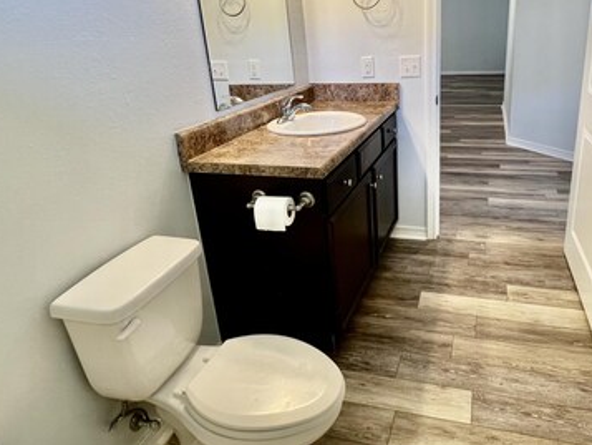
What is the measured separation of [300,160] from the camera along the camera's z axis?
151cm

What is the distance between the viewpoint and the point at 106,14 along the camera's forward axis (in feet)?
4.17

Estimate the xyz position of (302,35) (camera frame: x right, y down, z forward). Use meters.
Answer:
(0.05, -1.07, 2.35)

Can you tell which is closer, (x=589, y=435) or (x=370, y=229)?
(x=589, y=435)

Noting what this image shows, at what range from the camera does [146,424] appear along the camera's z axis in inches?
63.6

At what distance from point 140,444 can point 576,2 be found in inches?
167

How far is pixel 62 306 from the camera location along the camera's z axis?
1.20 meters

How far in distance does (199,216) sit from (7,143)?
73 cm

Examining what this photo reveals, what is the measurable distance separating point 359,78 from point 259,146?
0.97 metres

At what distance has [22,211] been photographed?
1148 millimetres

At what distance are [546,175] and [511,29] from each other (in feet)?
6.45

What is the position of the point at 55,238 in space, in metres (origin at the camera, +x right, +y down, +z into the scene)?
(-0.59, 0.03, 1.23)

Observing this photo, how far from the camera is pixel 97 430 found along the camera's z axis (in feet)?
4.75

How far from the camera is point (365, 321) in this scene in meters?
2.08

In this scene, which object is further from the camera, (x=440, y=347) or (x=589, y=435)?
(x=440, y=347)

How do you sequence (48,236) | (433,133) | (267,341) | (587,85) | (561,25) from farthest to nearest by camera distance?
(561,25) → (433,133) → (587,85) → (267,341) → (48,236)

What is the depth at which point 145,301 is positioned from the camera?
4.01ft

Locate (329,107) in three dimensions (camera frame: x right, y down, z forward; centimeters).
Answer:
(21, -66, 234)

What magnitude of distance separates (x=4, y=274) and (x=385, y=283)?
1665 millimetres

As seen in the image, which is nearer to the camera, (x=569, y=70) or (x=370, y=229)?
(x=370, y=229)

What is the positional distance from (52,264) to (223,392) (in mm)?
555

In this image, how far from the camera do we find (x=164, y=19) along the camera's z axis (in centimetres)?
148

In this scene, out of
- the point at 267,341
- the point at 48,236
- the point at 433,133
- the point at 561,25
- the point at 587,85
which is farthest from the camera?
the point at 561,25
